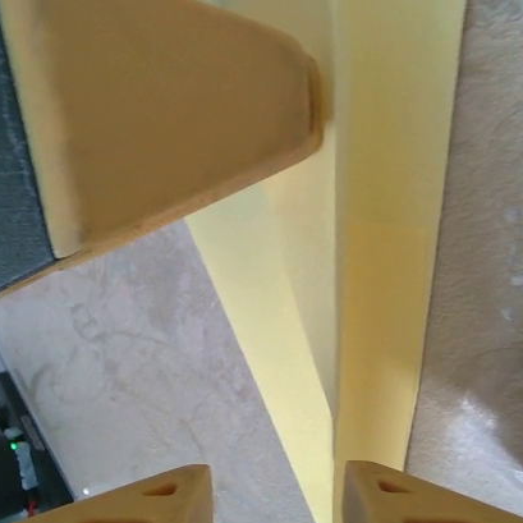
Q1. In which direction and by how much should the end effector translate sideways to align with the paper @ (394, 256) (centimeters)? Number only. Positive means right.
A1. +2.4

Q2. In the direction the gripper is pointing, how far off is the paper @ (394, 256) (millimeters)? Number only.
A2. 33

